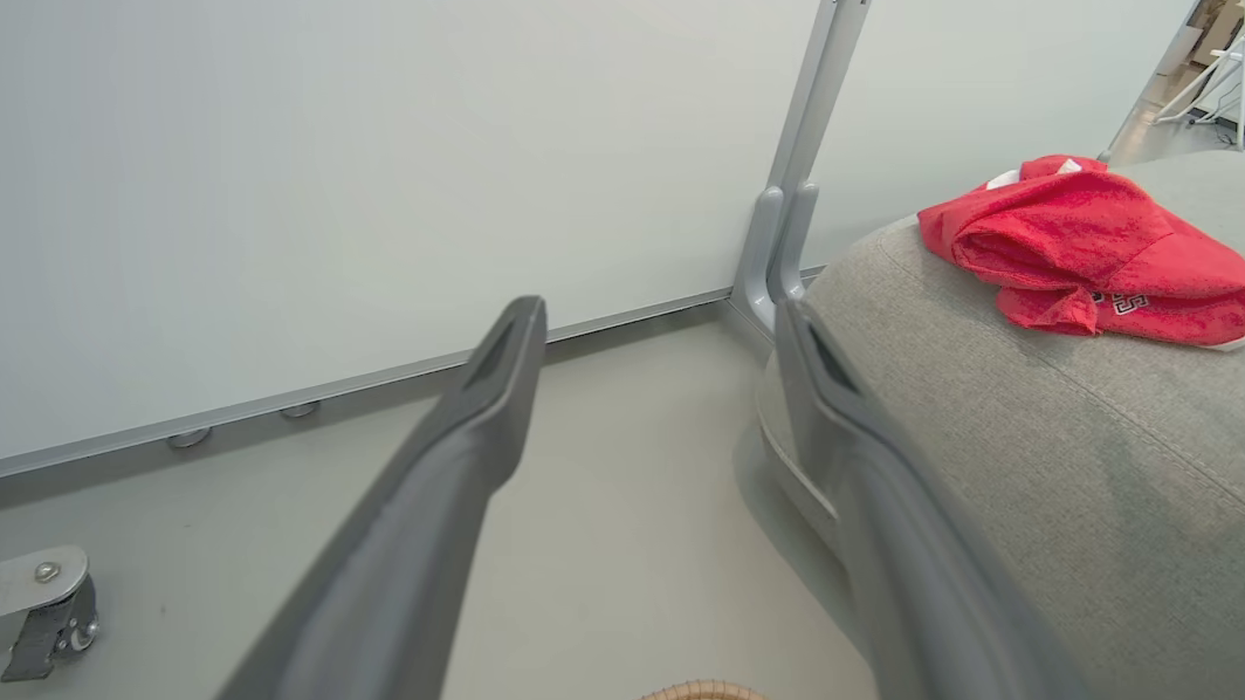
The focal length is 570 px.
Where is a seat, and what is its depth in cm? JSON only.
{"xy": [1164, 471], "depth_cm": 30.8}
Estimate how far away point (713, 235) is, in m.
0.746
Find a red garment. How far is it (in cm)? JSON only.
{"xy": [1102, 266], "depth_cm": 32.7}
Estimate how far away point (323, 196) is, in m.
0.466
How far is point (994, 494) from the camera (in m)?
0.366
